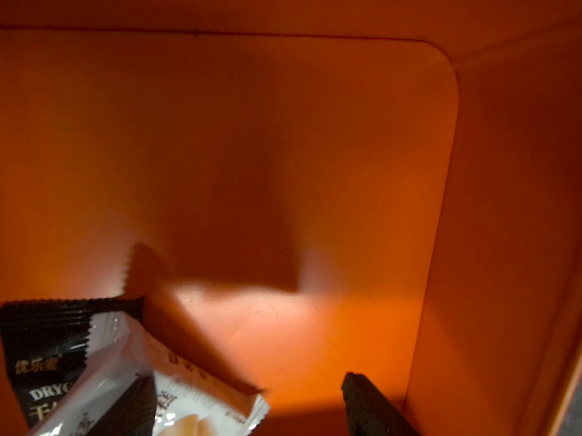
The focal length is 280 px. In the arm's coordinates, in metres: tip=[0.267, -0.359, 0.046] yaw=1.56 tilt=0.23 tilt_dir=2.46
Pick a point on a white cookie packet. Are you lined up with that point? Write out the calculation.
White cookie packet: pixel (192, 428)
Going straight down, the gripper lands at: (240, 332)
Gap right in the picture ≈ -0.022 m
Gap up in the picture ≈ -0.024 m
Picture right, in the arm's axes = (cos(yaw), sin(yaw)) = (cos(1.56), sin(1.56)) = (0.011, 1.000)
Picture up, in the arm's axes = (-sin(yaw), cos(yaw)) = (-1.000, 0.011)
Move = gap right · picture right + gap up · picture up = -0.022 · (0.011, 1.000) + (-0.024) · (-1.000, 0.011) = (0.024, -0.022) m
New position = tip + move = (0.267, -0.359) + (0.024, -0.022) = (0.291, -0.381) m
Length of the move = √(0.024² + (-0.022)²) = 0.033 m
Lined up (within 0.02 m)? 0.033 ≥ 0.02, so no
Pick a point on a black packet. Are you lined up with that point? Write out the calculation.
Black packet: pixel (41, 342)
Going straight down, the gripper lands at: (240, 332)
Gap right in the picture ≈ -0.076 m
Gap up in the picture ≈ 0.008 m (measured in the arm's xy plane; from this camera angle, the point appears below the landing spot)
Picture right, in the arm's axes = (cos(yaw), sin(yaw)) = (cos(1.56), sin(1.56)) = (0.011, 1.000)
Picture up, in the arm's axes = (-sin(yaw), cos(yaw)) = (-1.000, 0.011)
Move = gap right · picture right + gap up · picture up = -0.076 · (0.011, 1.000) + 0.008 · (-1.000, 0.011) = (-0.009, -0.076) m
New position = tip + move = (0.267, -0.359) + (-0.009, -0.076) = (0.258, -0.435) m
Length of the move = √((-0.009)² + (-0.076)²) = 0.077 m
Lined up (within 0.02 m)? 0.077 ≥ 0.02, so no
